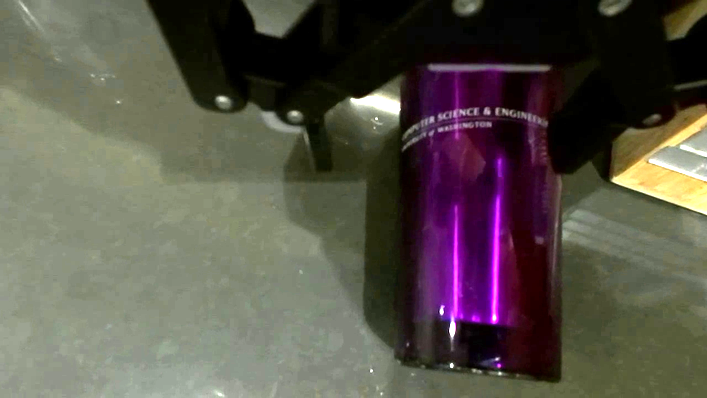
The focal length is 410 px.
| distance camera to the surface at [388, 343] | 0.164 meters. |
